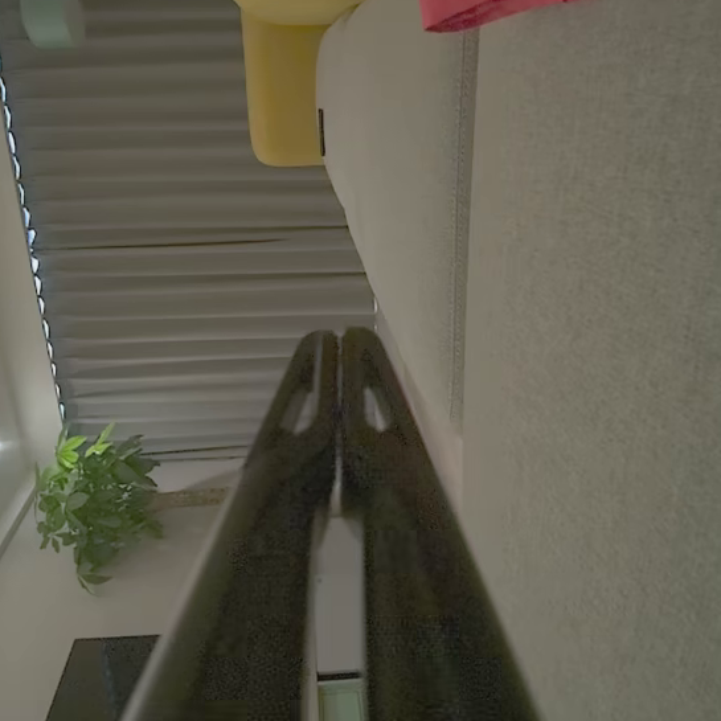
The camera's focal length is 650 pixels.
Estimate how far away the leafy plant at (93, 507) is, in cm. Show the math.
Physical size ≈ 60.7 cm
Endpoints: (37, 511), (152, 504)
Size in the image = sqrt((152 - 37)^2 + (511 - 504)^2) = 115 px
Depth = focal length * physical size / size in the image = 650 * 60.7 / 115 = 343.1 cm
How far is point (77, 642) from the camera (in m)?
2.919
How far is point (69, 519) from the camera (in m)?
3.381
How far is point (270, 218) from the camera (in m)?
3.982
